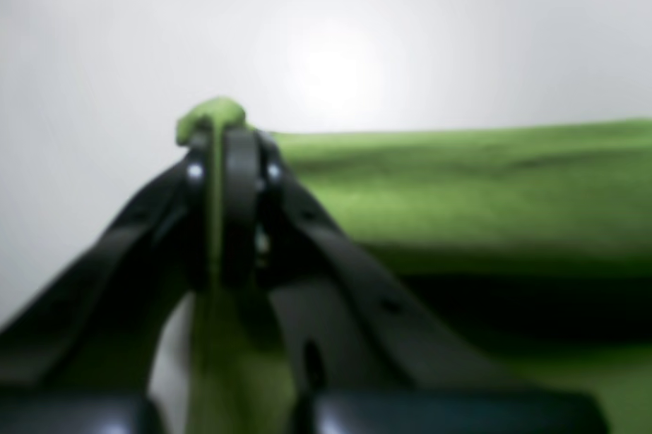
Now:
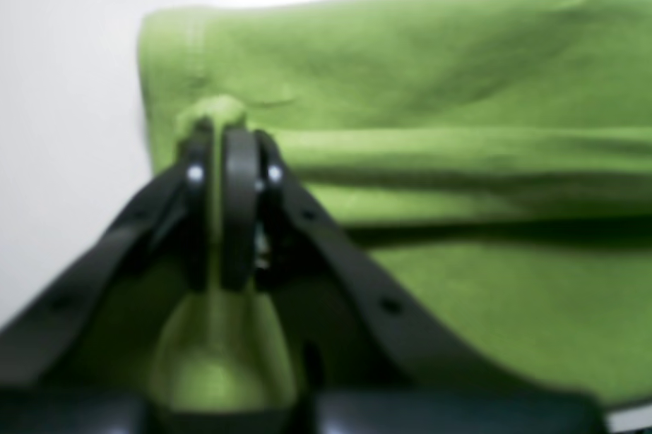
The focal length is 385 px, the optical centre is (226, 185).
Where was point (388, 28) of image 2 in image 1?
hidden
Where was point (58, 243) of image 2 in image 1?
out of view
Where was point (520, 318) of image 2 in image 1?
out of view
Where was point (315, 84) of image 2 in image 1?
hidden
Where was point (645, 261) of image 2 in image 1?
out of view
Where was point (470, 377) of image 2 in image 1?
on the gripper
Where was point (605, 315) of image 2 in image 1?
out of view
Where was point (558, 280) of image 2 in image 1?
out of view
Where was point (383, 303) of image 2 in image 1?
on the gripper
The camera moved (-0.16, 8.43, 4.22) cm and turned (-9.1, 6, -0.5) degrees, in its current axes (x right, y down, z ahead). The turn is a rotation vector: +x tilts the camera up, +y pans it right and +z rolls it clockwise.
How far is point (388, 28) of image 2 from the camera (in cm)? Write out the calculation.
In image 1: hidden, so can't triangulate
Depth by eye: about 13.8 cm
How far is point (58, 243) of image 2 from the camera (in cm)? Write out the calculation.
In image 1: out of view, so can't triangulate
Depth by eye: about 16.3 cm
